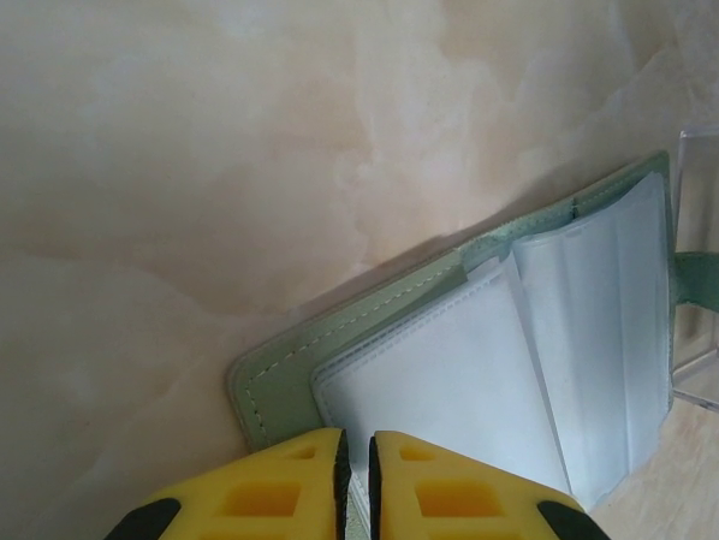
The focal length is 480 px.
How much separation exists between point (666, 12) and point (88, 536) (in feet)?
0.71

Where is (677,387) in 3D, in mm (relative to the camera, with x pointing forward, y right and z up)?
(198, 134, -50)

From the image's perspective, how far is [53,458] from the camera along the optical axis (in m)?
0.07

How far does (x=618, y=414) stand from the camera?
0.15 metres

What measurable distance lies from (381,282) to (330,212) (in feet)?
0.06

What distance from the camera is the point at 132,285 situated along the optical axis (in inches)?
2.85

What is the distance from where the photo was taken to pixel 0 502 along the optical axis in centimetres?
6.5

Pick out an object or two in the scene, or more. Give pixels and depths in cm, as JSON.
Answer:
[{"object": "desk", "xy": [195, 156], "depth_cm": 7.6}, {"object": "card holder", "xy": [459, 373], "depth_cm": 11.0}]

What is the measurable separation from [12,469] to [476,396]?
0.300 feet

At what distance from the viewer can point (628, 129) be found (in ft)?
0.51

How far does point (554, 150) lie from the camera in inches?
5.25

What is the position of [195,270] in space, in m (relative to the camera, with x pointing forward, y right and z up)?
(0.078, -0.027, 0.000)

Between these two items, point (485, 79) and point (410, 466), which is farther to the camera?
point (485, 79)

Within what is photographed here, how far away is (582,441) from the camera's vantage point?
0.14 meters

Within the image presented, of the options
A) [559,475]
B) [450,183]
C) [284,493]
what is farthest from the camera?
[559,475]

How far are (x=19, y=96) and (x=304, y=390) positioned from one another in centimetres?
6.3

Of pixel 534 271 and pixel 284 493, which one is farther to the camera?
pixel 534 271

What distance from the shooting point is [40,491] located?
68mm
